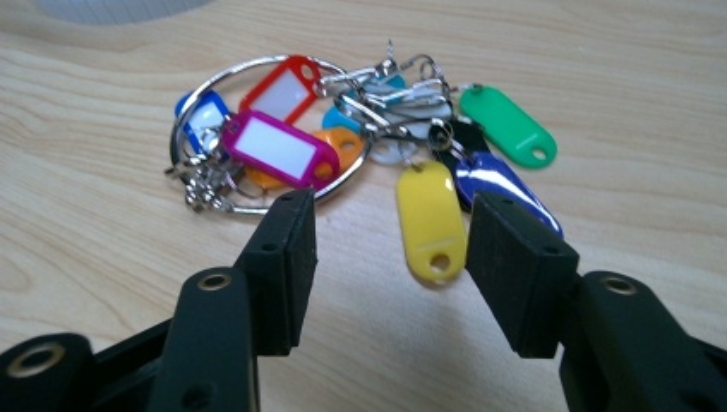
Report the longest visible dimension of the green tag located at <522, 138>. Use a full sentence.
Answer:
The physical length of the green tag located at <522, 138> comes to roughly 4.6 centimeters.
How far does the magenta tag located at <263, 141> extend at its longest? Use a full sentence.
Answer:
The estimate for the length of the magenta tag located at <263, 141> is 4.8 centimeters.
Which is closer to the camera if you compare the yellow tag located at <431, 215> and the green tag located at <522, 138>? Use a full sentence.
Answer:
Between the yellow tag located at <431, 215> and the green tag located at <522, 138>, the one closer to the camera is the yellow tag.
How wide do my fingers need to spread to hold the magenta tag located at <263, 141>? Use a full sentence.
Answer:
The magenta tag located at <263, 141> measures 2.0 centimeters across.
